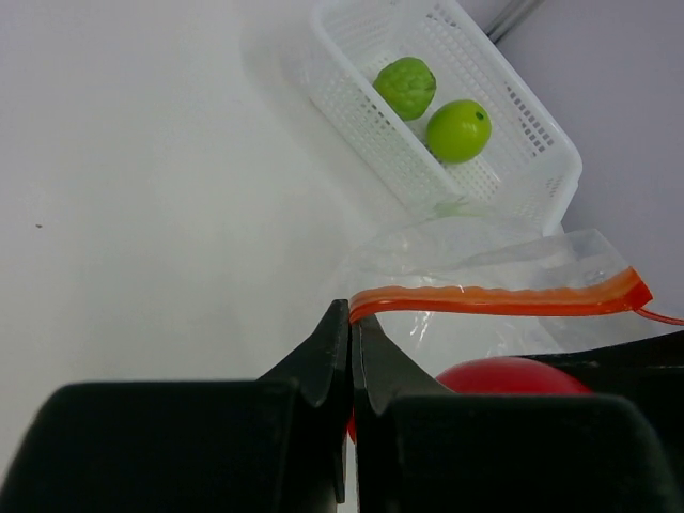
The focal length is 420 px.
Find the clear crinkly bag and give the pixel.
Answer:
(502,257)

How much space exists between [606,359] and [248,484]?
0.554 ft

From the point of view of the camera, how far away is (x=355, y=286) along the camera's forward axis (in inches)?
16.88

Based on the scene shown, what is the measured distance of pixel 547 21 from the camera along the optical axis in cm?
72.9

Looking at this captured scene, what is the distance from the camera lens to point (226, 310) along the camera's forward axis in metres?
0.365

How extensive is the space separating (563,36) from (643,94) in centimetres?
18.1

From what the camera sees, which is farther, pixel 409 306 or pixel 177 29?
pixel 177 29

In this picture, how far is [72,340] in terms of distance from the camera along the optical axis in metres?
0.303

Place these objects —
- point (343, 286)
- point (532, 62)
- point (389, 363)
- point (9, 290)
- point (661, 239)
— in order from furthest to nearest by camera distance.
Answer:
point (532, 62), point (661, 239), point (343, 286), point (9, 290), point (389, 363)

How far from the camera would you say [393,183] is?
0.491 m

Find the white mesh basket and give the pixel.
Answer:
[358,112]

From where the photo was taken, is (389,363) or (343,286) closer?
(389,363)

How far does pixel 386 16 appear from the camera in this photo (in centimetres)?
54.3

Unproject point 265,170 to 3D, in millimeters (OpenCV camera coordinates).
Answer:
(-86, -91, 437)

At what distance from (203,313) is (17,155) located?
0.631 feet

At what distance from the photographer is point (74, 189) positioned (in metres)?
0.340

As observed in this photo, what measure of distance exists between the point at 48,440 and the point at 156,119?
426mm

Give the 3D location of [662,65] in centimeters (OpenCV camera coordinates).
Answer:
(44.9, -27.3, 58.9)

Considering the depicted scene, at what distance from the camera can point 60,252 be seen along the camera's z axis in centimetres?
31.9
